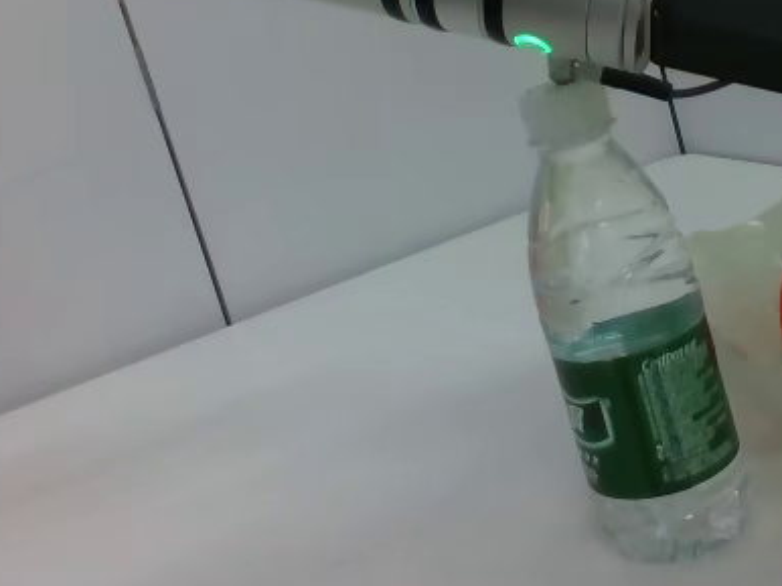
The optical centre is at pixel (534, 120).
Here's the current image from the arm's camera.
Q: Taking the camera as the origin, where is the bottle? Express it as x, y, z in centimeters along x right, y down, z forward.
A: 2.8, 6.0, 42.3
